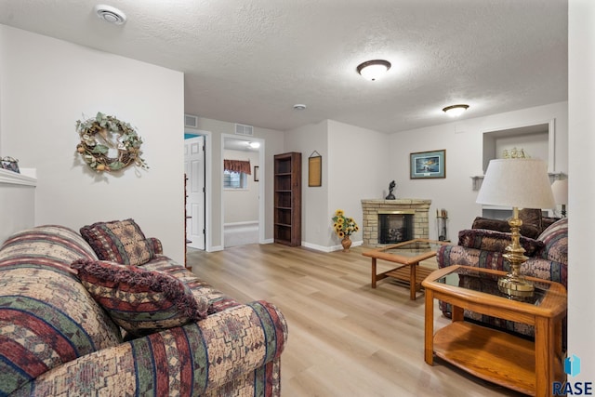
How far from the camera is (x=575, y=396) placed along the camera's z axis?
92cm

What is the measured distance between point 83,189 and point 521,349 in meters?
3.62

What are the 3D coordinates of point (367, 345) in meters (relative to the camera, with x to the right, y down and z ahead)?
(0.50, 1.05, 1.95)

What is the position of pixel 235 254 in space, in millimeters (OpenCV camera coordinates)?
(-1071, 966, 4730)

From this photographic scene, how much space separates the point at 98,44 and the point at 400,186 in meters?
5.60

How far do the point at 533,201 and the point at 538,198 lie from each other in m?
0.03

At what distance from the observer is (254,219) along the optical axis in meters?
9.07

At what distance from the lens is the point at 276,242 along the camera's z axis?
5805 mm

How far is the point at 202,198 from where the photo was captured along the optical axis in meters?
5.00

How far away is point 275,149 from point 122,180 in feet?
11.7

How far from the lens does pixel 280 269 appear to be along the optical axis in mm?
3840

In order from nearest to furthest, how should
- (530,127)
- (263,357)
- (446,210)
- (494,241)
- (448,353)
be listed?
(263,357)
(448,353)
(494,241)
(530,127)
(446,210)

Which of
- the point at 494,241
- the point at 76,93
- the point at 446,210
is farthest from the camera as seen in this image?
the point at 446,210

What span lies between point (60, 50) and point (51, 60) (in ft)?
0.41

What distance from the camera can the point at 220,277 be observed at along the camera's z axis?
11.3 feet

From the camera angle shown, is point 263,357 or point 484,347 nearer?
point 263,357

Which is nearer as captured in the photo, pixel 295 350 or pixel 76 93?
pixel 295 350

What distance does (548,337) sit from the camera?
4.38ft

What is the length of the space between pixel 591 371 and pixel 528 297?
0.80m

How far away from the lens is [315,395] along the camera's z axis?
4.87 ft

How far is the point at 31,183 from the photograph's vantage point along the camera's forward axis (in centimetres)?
212

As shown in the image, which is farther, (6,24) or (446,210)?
(446,210)

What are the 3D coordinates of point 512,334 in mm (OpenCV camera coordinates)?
(1535, 968, 1948)
